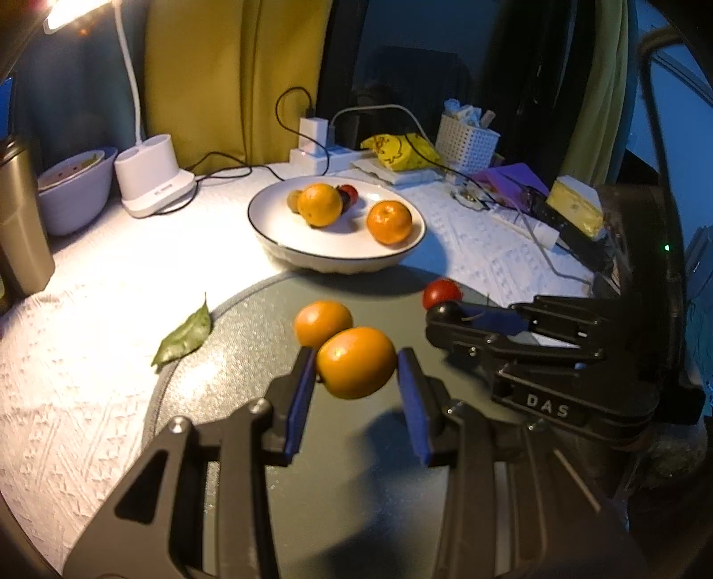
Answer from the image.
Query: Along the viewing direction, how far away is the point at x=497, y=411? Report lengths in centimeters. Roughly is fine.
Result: 16 cm.
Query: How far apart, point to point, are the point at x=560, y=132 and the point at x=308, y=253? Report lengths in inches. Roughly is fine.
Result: 41 in.
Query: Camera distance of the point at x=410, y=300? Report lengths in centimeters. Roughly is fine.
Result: 22 cm.
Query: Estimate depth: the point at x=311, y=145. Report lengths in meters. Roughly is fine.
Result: 0.39 m.
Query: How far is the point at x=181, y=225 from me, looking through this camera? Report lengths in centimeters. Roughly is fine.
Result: 26 cm.
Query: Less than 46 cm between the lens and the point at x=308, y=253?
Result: Yes.
